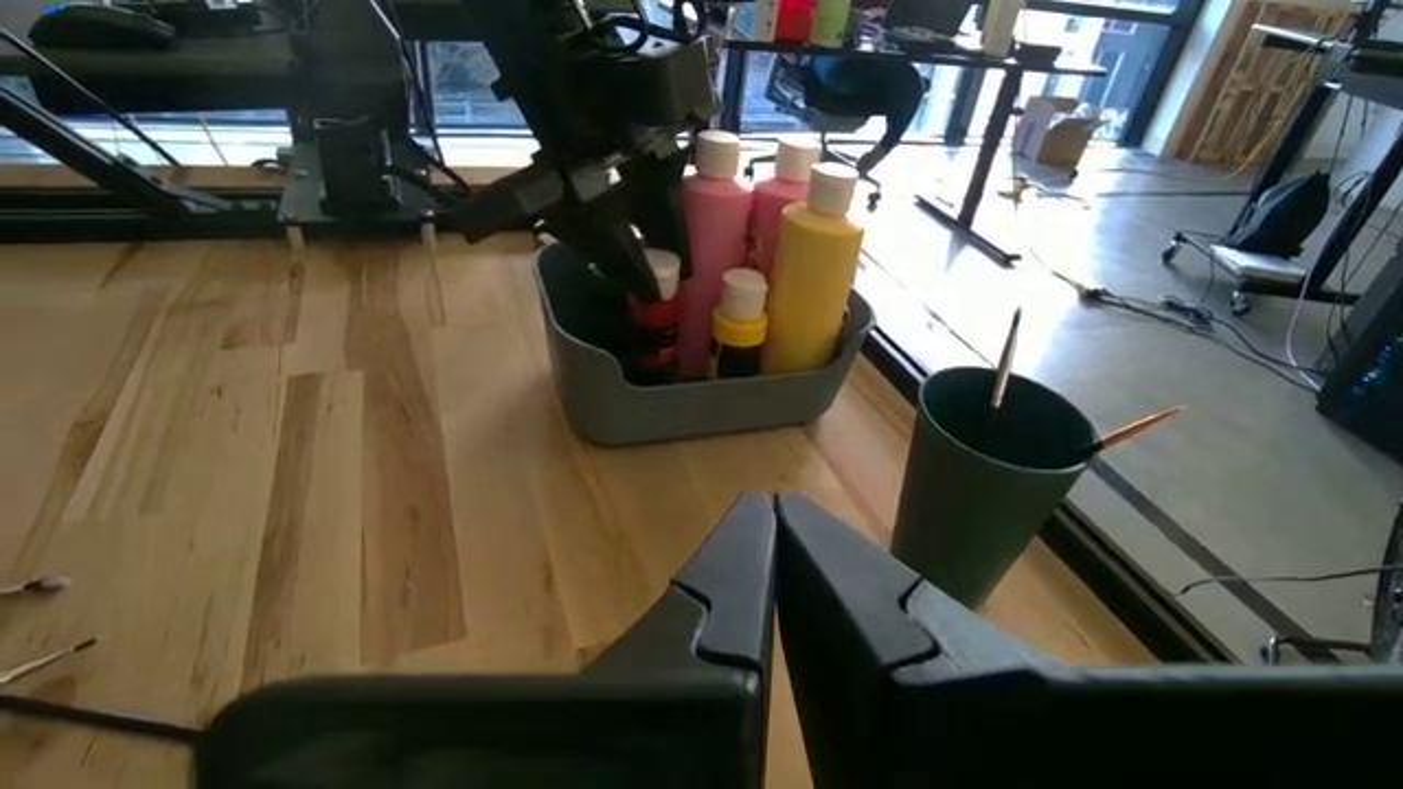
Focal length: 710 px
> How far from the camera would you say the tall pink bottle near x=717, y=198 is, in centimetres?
42.2 centimetres
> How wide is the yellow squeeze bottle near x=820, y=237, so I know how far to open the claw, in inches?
1.9 inches
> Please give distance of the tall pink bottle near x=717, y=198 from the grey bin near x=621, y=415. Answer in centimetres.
14.1 centimetres
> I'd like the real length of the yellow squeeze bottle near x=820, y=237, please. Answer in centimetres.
12.8 centimetres
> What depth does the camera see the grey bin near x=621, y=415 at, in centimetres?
41.6 centimetres
